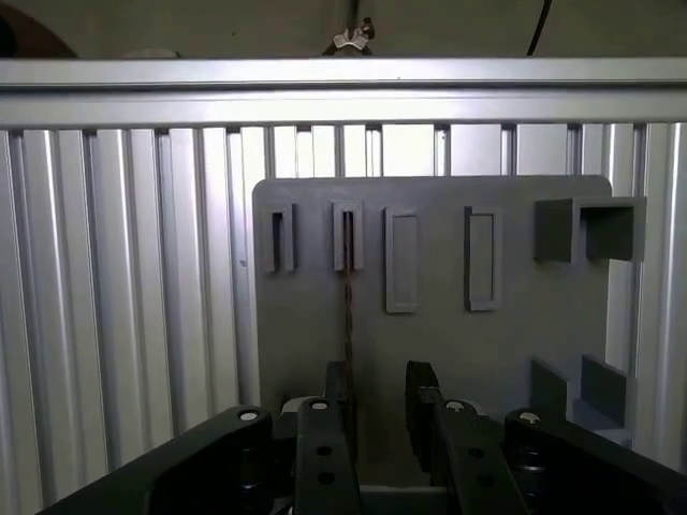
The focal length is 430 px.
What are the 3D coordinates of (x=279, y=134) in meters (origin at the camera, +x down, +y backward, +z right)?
(-0.072, -0.239, -0.036)

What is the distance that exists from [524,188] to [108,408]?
27.4 cm

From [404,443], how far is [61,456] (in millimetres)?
204

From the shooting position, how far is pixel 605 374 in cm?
23.2

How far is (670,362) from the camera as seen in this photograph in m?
0.262

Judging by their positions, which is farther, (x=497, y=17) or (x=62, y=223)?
(x=497, y=17)

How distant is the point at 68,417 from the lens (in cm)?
24.8

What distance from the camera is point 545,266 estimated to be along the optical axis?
0.803 ft

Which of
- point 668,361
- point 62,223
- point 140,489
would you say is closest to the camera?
point 140,489

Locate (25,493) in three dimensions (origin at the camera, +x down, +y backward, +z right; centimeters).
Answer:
(13.8, -25.0, -19.0)

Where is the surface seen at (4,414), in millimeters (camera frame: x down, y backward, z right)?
(89, -246, -199)

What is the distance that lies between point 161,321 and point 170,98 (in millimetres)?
127

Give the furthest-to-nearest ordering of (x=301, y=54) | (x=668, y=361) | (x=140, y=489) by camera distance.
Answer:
(x=301, y=54)
(x=668, y=361)
(x=140, y=489)

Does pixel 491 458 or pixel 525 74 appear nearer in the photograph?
pixel 491 458

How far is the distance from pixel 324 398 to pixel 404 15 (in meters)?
1.068

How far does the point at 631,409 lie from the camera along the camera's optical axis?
218 millimetres

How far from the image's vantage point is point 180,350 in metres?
0.248

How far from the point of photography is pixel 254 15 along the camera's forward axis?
952 millimetres

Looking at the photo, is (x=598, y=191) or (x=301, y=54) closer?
(x=598, y=191)

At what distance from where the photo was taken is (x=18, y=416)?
0.246 metres

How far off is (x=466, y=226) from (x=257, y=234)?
11.7cm

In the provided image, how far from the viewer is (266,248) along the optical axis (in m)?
0.220

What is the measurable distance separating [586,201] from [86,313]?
0.907 feet
